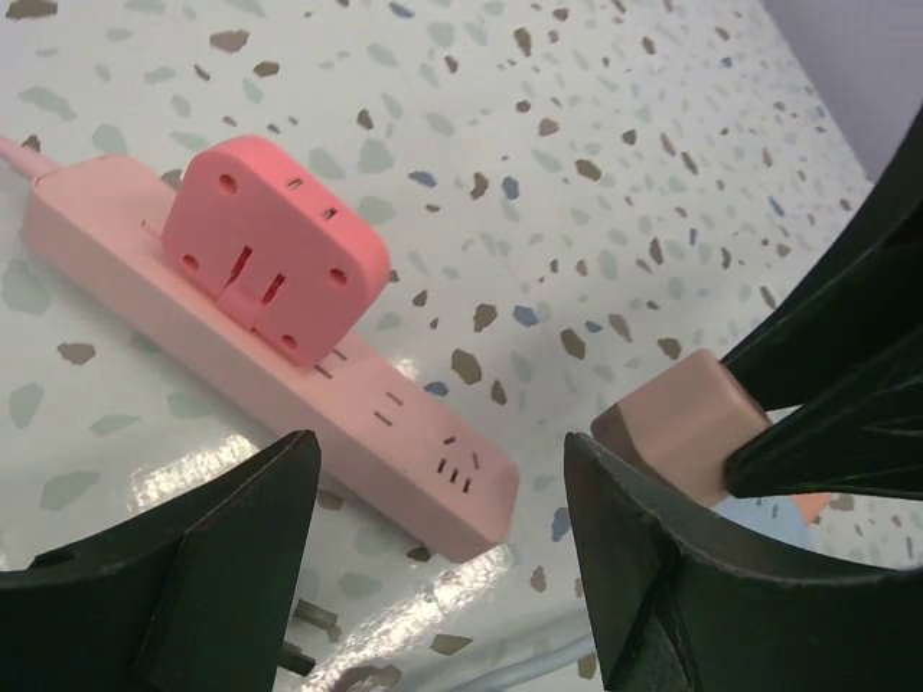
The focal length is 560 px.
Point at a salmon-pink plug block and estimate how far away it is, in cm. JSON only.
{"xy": [681, 424], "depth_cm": 16.1}
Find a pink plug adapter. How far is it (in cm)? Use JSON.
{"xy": [261, 273], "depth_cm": 17.3}
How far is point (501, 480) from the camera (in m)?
0.229
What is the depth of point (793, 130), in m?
0.539
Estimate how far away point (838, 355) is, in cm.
17.7
